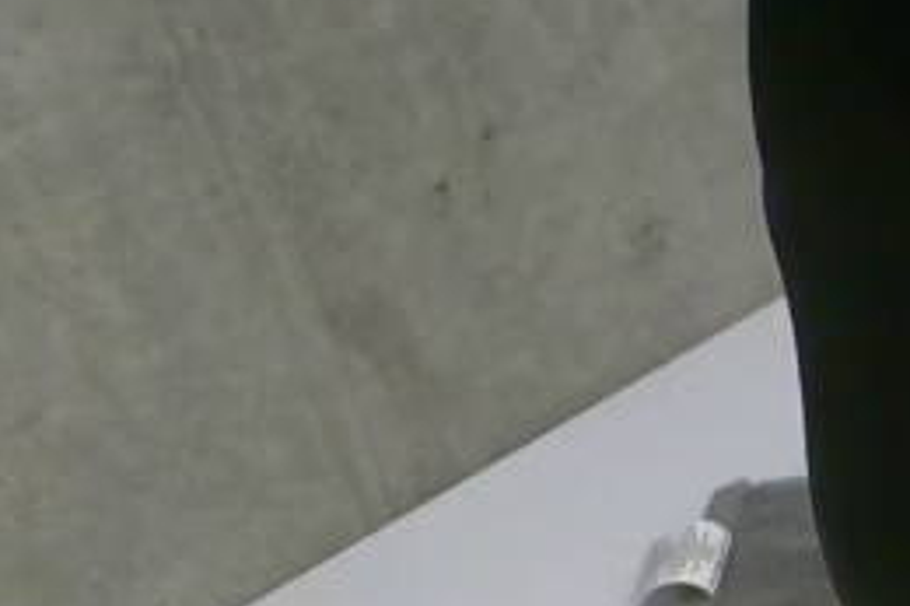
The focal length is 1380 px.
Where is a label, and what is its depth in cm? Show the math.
Pixel: (684, 565)
Edge pixels: (641, 571), (727, 554)
Apparent span = √((727 - 641)² + (571 - 554)²) = 88 px
Physical span ≈ 3.9 cm
Distance = focal length × physical span / apparent span = 1380 × 3.9 / 88 = 61.2 cm
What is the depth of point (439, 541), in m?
0.708
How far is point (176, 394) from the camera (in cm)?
69.1
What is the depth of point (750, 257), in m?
0.817
